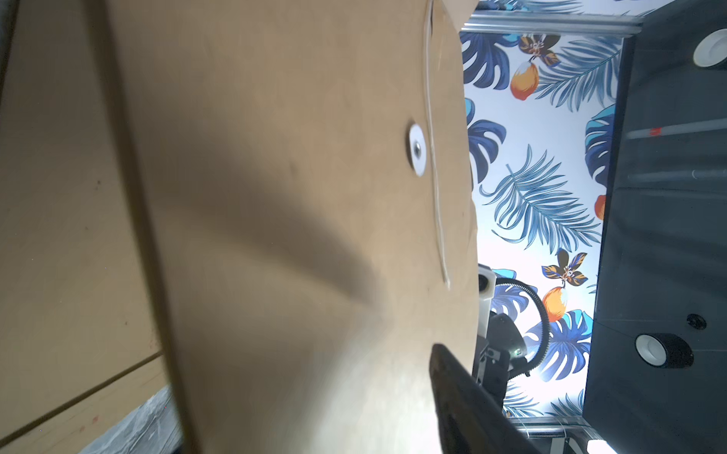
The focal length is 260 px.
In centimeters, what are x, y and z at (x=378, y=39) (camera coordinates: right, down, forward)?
(0.7, -7.9, 11.2)

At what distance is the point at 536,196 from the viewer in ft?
2.303

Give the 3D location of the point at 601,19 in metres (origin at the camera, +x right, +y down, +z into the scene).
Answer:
(0.578, -0.472, 0.616)

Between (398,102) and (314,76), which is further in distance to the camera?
(398,102)

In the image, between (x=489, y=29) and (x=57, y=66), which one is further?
(x=489, y=29)

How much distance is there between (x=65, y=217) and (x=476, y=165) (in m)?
0.736

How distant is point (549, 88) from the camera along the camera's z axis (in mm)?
665

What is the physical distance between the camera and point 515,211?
70.5 cm

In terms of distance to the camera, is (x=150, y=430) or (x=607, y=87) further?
(x=607, y=87)

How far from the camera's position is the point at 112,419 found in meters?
0.243

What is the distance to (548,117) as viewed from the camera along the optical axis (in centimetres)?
67.5

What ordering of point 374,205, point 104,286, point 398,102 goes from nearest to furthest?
point 374,205, point 398,102, point 104,286

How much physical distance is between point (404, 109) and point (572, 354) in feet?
3.109

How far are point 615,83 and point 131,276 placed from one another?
1058 mm

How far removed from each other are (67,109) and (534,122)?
852mm

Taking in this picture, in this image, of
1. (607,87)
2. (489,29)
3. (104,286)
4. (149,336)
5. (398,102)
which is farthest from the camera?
(607,87)

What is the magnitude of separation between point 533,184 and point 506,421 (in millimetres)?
776

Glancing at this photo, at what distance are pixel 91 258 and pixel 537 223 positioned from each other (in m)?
0.862

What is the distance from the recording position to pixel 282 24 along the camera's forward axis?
6.2 cm

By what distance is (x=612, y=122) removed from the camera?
68.3 cm

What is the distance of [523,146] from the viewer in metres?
0.682

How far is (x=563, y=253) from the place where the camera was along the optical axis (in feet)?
2.386

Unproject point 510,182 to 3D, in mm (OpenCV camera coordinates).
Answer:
(392, -112, 693)
